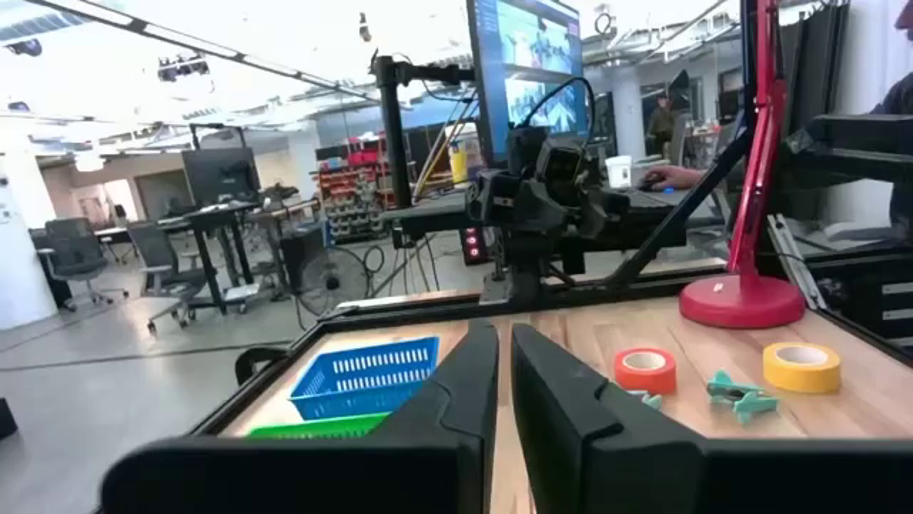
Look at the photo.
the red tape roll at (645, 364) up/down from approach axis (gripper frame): 22.1 cm down.
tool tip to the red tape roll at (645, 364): 44.6 cm.
